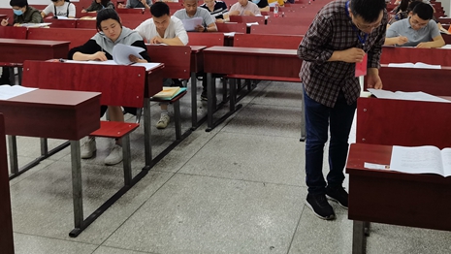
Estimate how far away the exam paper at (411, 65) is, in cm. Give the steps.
Endpoints: (388, 64), (441, 66)
True size: about 39.6 cm
Size in the image = sqrt((441 - 388)^2 + (66 - 64)^2) = 53 px
Focal length: about 510 px
Distance = focal length * true size / size in the image = 510 * 39.6 / 53 = 381.1 cm
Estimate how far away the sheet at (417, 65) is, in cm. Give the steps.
Endpoints: (388, 64), (441, 66)
True size: about 39.7 cm
Size in the image = sqrt((441 - 388)^2 + (66 - 64)^2) = 53 px
Distance = focal length * true size / size in the image = 510 * 39.7 / 53 = 382.0 cm
